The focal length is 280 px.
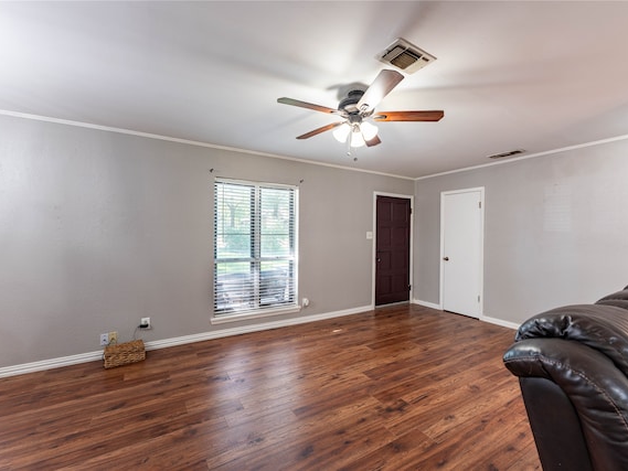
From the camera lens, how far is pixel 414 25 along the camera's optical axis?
149 centimetres

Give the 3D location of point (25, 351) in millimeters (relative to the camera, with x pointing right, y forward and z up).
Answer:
(-2732, 2670, -1100)

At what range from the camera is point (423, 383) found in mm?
2534

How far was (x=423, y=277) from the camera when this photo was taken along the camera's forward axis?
5.32 meters

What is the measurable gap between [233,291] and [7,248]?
7.16 feet

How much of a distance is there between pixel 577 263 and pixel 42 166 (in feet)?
19.7

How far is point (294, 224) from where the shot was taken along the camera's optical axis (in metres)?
4.18

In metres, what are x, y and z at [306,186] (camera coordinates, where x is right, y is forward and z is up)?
(-0.11, 4.24, 0.73)

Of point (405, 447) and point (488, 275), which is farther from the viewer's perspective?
point (488, 275)

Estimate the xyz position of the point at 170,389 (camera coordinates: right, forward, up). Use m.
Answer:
(-1.22, 2.40, -1.32)

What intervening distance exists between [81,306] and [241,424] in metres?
2.16

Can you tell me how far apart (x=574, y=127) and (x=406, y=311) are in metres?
3.32

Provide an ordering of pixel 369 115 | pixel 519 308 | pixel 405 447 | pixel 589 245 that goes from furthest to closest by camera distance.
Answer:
pixel 519 308
pixel 589 245
pixel 369 115
pixel 405 447

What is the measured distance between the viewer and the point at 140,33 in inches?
61.9

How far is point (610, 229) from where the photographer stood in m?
3.22

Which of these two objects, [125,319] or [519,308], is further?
[519,308]

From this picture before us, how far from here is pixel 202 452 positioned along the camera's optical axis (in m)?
1.72

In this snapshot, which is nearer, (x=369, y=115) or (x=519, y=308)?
(x=369, y=115)

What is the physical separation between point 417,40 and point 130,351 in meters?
3.61

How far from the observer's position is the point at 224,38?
5.26 feet

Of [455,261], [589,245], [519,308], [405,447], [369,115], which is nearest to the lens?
[405,447]

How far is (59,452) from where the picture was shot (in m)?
1.72

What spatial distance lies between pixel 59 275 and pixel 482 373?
14.0 feet
